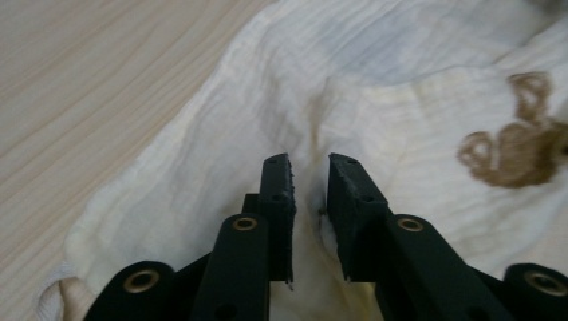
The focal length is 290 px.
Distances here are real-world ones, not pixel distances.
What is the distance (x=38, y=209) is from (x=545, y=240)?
239 mm

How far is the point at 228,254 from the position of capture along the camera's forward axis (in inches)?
2.39

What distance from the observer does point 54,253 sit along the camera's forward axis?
0.436ft

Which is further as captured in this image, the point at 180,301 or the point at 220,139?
the point at 220,139

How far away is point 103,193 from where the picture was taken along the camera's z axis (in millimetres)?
143

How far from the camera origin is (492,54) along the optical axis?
176 millimetres

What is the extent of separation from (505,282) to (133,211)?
0.143m

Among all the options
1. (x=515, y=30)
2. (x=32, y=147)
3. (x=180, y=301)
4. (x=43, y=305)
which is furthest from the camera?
(x=515, y=30)

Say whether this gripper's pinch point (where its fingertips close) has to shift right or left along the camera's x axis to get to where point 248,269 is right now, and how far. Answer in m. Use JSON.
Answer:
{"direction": "left", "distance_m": 0.016}

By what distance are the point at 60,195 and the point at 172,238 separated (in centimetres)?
6.4

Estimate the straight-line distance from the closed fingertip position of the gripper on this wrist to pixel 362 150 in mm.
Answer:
36

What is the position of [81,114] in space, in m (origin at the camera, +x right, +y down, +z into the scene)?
(-0.116, -0.027, 0.165)

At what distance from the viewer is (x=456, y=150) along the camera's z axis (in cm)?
14.9

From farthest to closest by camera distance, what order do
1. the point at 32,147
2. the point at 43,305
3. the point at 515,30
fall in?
the point at 515,30 > the point at 32,147 > the point at 43,305

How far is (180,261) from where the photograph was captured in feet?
0.423

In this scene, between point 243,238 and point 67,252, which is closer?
point 243,238

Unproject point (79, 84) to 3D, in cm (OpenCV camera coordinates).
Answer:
(-12.3, -4.6, 17.4)

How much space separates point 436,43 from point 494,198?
0.331ft

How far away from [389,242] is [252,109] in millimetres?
113

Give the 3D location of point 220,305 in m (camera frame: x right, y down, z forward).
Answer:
(-0.011, 0.024, 0.048)

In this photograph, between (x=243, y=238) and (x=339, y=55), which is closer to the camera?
(x=243, y=238)

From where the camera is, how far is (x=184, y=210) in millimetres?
139

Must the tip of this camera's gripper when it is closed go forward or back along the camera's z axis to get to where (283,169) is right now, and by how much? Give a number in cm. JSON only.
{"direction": "back", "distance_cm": 1.9}

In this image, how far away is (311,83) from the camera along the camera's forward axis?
169mm

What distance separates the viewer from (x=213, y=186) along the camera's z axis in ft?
0.472

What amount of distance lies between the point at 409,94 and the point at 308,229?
0.102 metres

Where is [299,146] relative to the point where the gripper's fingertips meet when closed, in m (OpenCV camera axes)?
(-0.002, -0.014, 0.029)
